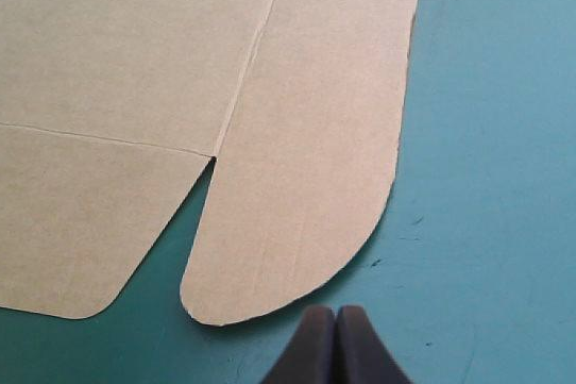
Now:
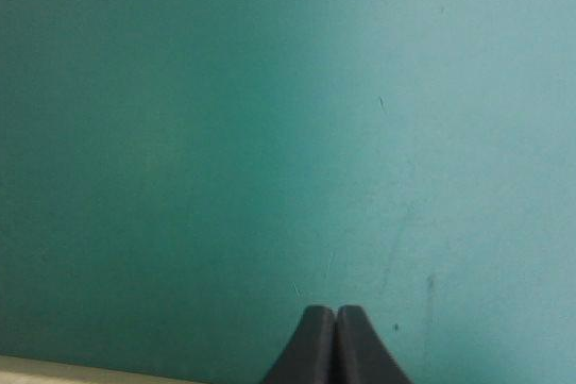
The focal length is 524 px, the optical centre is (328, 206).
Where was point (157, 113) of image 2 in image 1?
out of view
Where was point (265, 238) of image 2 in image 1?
out of view
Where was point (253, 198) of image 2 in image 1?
out of view
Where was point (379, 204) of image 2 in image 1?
out of view
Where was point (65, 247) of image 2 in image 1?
out of view
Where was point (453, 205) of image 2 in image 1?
out of view
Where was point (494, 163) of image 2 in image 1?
out of view
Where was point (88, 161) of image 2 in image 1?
out of view
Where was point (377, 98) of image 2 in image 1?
out of view
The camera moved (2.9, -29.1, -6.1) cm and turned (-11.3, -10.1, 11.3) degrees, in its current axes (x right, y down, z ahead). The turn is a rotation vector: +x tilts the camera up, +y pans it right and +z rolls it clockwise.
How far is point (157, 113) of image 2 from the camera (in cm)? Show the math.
In image 1: out of view, so can't triangulate
Estimated depth ≈ 44.5 cm
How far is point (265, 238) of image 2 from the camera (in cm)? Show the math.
In image 1: out of view, so can't triangulate
Estimated depth ≈ 39.4 cm
